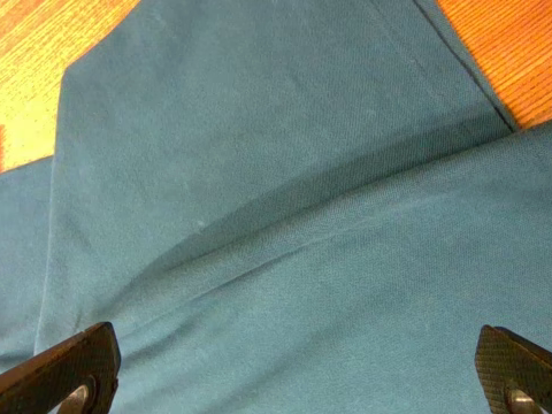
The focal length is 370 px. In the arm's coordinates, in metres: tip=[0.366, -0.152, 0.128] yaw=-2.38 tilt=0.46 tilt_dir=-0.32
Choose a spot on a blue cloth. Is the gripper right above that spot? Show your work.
Blue cloth: pixel (294, 207)
Spot straight below the gripper: (357, 257)
Gap right in the picture ≈ -0.040 m
Gap up in the picture ≈ 0.030 m
Picture right, in the arm's axes = (cos(yaw), sin(yaw)) = (cos(-2.38), sin(-2.38)) = (-0.724, -0.690)
Picture up, in the arm's axes = (-sin(yaw), cos(yaw)) = (0.690, -0.724)
Move = gap right · picture right + gap up · picture up = -0.040 · (-0.724, -0.690) + 0.030 · (0.690, -0.724) = (0.050, 0.006) m
New position = tip + move = (0.366, -0.152) + (0.050, 0.006) = (0.416, -0.146) m
Distance to move = √(0.050² + 0.006²) = 0.050 m
Lined up (within 0.02 m)? 0.050 ≥ 0.02, so no
